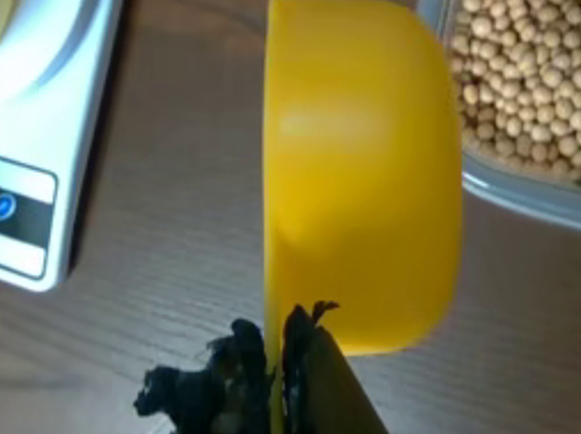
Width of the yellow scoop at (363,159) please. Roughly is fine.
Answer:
3 centimetres or so.
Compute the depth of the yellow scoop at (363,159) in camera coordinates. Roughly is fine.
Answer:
11 centimetres, roughly.
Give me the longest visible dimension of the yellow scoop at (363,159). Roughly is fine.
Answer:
Roughly 5 centimetres at its longest.
